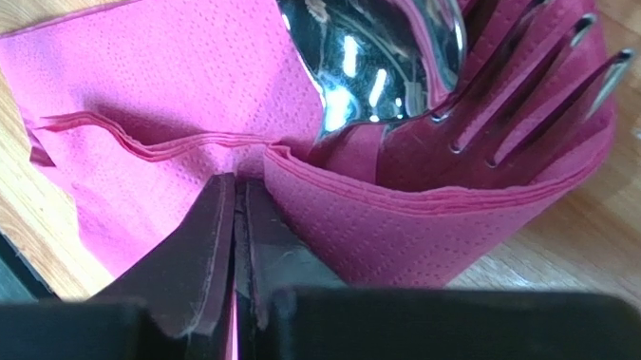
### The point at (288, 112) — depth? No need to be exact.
~13cm

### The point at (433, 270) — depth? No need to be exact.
~11cm

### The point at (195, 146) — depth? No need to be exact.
~15cm

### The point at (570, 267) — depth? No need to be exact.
~11cm

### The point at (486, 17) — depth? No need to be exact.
~9cm

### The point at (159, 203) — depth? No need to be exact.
~17cm

